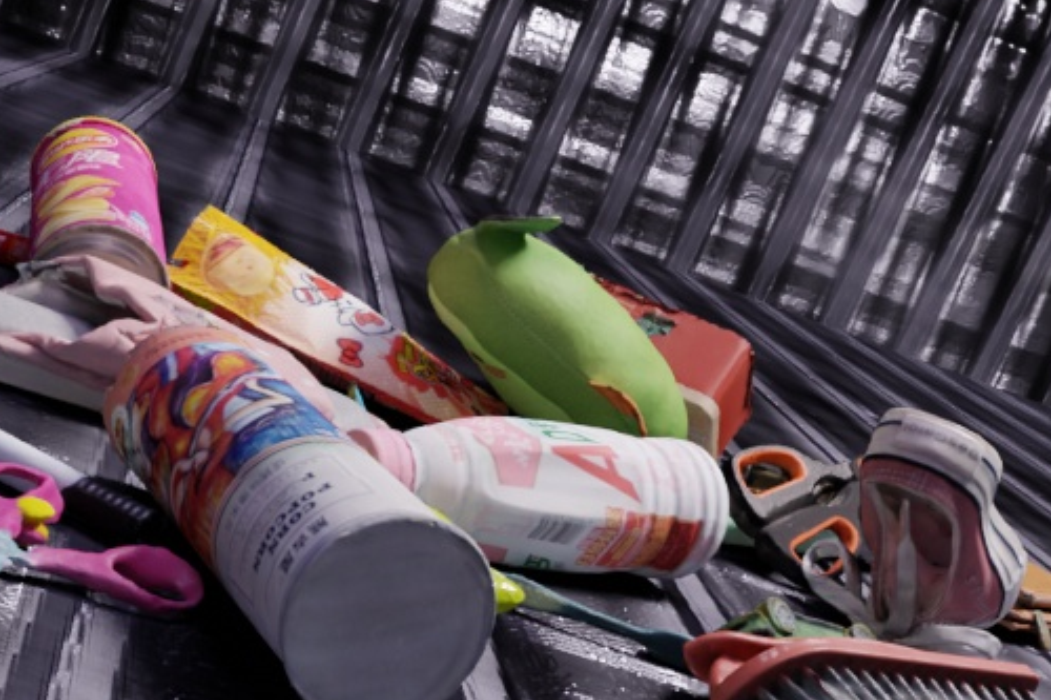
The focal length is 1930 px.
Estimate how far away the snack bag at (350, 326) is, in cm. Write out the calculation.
Opposite edges: (191, 221), (497, 414)
True size across the line of sight ≈ 20.3 cm
Size in pixels = √((497 − 191)² + (414 − 221)²) = 362 px
Distance from the camera = focal length × true size / size in pixels = 1930 × 20.3 / 362 = 108.2 cm
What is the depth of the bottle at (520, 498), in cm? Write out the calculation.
Opposite edges: (353, 435), (724, 476)
True size across the line of sight ≈ 16.7 cm
Size in pixels = √((724 − 353)² + (476 − 435)²) = 373 px
Distance from the camera = focal length × true size / size in pixels = 1930 × 16.7 / 373 = 86.4 cm
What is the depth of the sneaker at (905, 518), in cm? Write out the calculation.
Opposite edges: (962, 426), (884, 640)
True size across the line of sight ≈ 11.6 cm
Size in pixels = √((962 − 884)² + (640 − 426)²) = 228 px
Distance from the camera = focal length × true size / size in pixels = 1930 × 11.6 / 228 = 98.2 cm
